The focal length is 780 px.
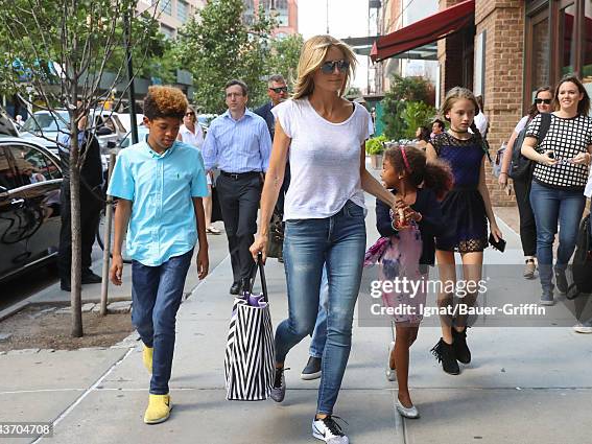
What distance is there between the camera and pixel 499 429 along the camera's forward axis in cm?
392

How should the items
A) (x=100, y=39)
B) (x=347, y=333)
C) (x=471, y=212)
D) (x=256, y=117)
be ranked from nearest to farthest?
(x=347, y=333) < (x=471, y=212) < (x=100, y=39) < (x=256, y=117)

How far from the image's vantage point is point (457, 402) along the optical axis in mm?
4307

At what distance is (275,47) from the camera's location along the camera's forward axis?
58.4 metres

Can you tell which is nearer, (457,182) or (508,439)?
(508,439)

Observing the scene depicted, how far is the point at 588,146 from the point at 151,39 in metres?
3.65

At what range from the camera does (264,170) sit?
23.5 feet

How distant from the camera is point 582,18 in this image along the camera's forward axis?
8.75 m

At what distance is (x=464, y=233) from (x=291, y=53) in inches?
2020

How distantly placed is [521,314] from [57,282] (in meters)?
4.94

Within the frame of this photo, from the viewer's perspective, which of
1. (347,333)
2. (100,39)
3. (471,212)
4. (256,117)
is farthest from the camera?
(256,117)

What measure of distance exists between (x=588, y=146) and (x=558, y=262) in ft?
3.21

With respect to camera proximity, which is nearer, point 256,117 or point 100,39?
point 100,39

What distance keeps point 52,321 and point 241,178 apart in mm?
2049

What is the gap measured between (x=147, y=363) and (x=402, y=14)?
3592 centimetres

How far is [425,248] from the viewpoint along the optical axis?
14.0 feet

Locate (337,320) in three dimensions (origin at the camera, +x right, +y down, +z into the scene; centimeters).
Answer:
(20, 47, 374)

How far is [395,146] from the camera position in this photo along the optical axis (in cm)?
424

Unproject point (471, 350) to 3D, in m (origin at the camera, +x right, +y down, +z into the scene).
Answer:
(1.19, 0.87, 5.30)

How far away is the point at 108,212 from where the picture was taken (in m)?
6.82

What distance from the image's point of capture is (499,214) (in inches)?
448

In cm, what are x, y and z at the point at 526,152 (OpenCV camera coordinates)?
(181, -55, 613)
